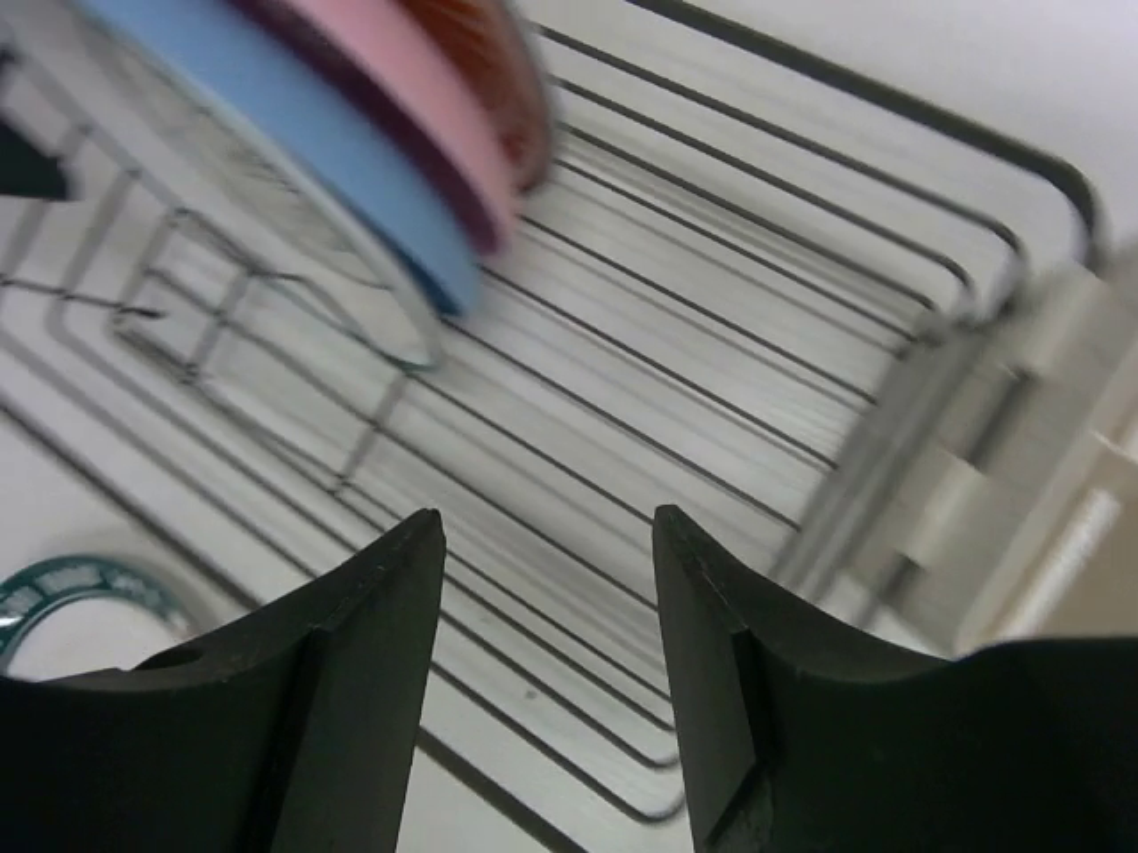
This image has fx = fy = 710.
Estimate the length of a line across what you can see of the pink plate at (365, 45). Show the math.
Physical size: about 3.1 cm
Edge pixels: (372, 119), (440, 51)
Size in pixels = sqrt((440 - 372)^2 + (119 - 51)^2) = 96 px
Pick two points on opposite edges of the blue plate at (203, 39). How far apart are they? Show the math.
Physical size: about 3.1 cm
Edge pixels: (261, 167), (335, 91)
Size in pixels = sqrt((335 - 261)^2 + (167 - 91)^2) = 106 px
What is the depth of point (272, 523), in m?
0.368
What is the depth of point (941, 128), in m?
0.305
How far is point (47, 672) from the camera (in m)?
0.387
